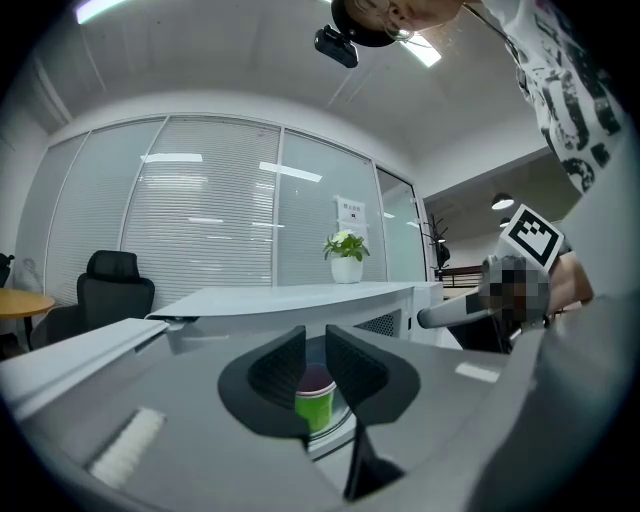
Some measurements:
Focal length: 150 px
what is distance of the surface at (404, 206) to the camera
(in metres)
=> 1.91 m.
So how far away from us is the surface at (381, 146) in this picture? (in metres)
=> 1.82 m.
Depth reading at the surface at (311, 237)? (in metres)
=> 1.13 m.
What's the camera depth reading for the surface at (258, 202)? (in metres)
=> 0.99 m.
